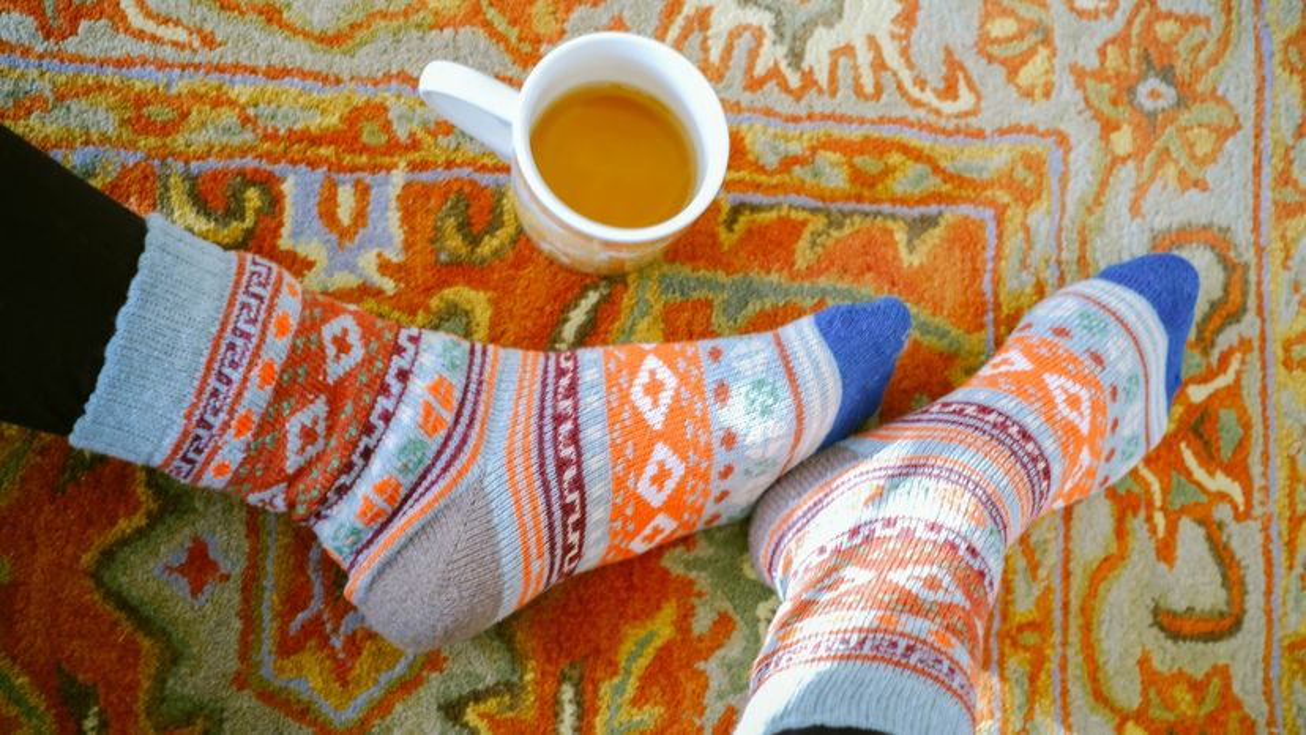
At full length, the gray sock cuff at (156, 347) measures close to 9 cm.
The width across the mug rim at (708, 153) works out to 8 cm.
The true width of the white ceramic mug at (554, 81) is 13 cm.
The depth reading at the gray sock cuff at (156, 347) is 47 cm.
